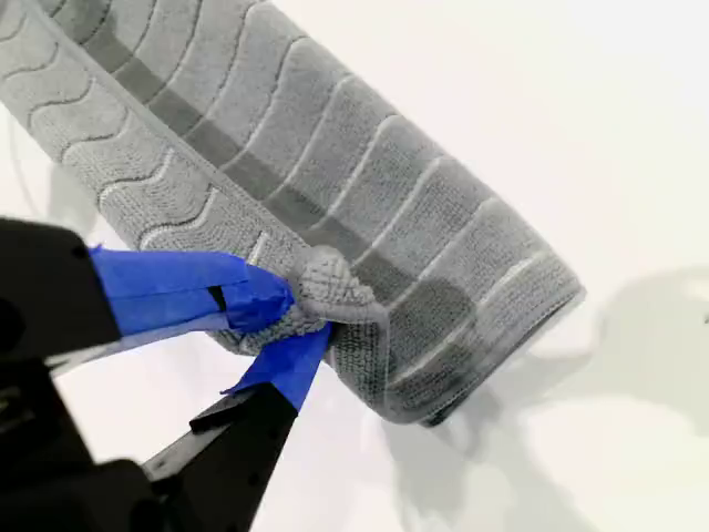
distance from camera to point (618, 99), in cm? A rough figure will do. 16 cm
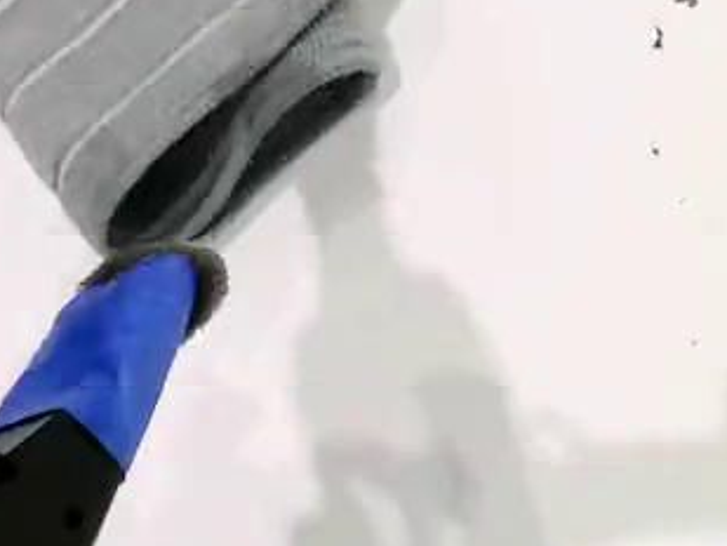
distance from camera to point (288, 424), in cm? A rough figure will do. 24 cm
